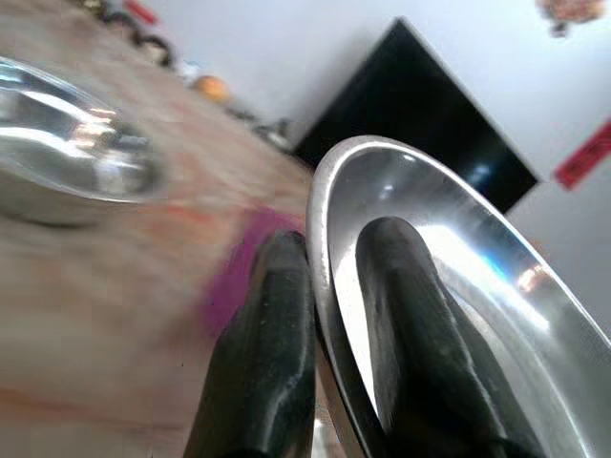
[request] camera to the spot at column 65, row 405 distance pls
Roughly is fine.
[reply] I'd estimate 16 cm.
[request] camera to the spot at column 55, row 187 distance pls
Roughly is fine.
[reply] I'd estimate 22 cm.
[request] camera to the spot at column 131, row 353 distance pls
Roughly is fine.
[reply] I'd estimate 20 cm.
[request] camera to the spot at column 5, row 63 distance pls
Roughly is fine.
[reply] I'd estimate 24 cm.
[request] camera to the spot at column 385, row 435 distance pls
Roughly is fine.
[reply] I'd estimate 6 cm.
